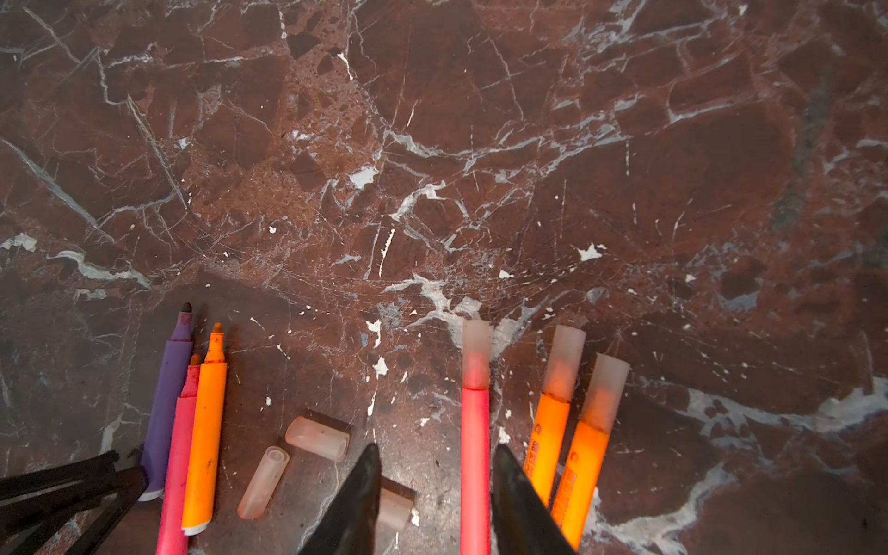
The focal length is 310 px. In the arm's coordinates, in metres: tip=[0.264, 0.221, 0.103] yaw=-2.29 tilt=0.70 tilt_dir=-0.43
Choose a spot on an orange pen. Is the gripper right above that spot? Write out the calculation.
Orange pen: at (612, 371)
Going straight down, the gripper lands at: (464, 408)
Offset right in the picture ≈ 0.076 m
Offset up in the picture ≈ 0.020 m
Picture right, in the arm's axes = (cos(yaw), sin(yaw)) = (cos(-2.29), sin(-2.29)) = (-0.659, -0.752)
Picture up, in the arm's axes = (-sin(yaw), cos(yaw)) = (0.752, -0.659)
Move = offset right × picture right + offset up × picture up = 0.076 × (-0.659, -0.752) + 0.020 × (0.752, -0.659) = (-0.035, -0.070) m
New position = tip + move = (0.264, 0.221) + (-0.035, -0.070) = (0.229, 0.151) m
Length of the move = √((-0.035)² + (-0.070)²) = 0.078 m
Lined up (within 0.02 m)? 0.078 ≥ 0.02, so no
